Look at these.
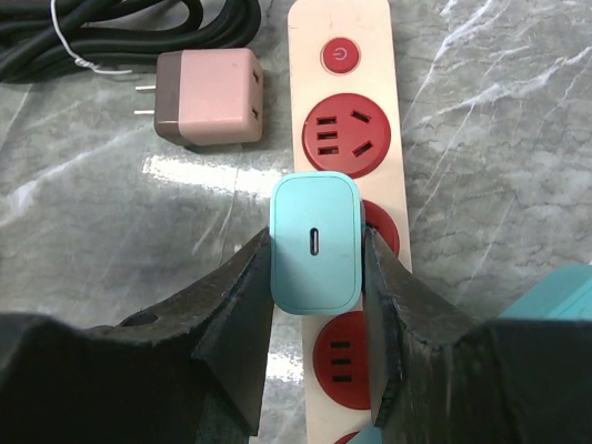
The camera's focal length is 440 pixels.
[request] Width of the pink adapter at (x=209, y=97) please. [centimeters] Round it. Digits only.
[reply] 5
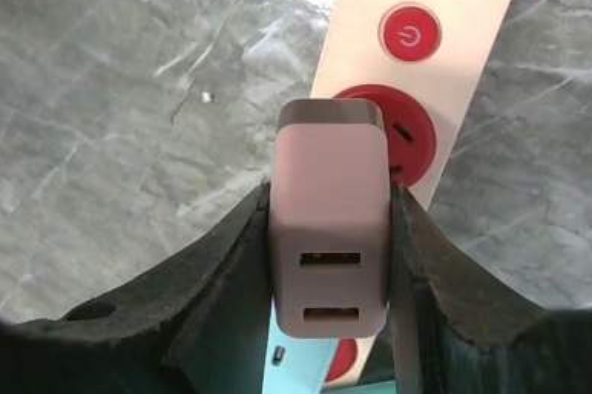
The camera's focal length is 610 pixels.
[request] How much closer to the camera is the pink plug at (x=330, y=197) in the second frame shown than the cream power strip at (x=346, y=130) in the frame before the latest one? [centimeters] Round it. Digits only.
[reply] 5
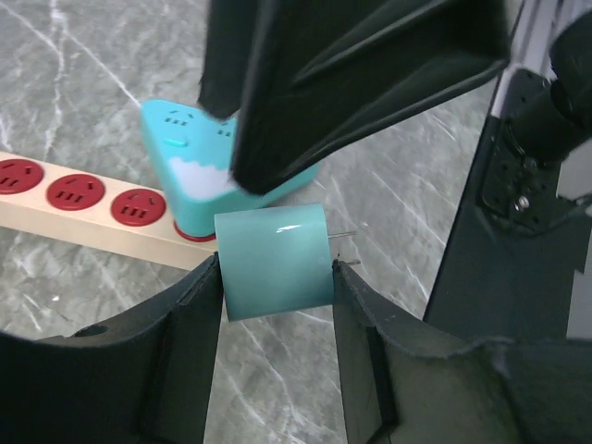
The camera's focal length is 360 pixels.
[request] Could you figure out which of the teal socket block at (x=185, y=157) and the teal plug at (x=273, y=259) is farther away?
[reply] teal socket block
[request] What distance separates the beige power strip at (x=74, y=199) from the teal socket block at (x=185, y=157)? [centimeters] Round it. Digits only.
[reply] 8
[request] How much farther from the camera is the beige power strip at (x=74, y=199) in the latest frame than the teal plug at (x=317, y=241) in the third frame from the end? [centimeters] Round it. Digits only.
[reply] 11
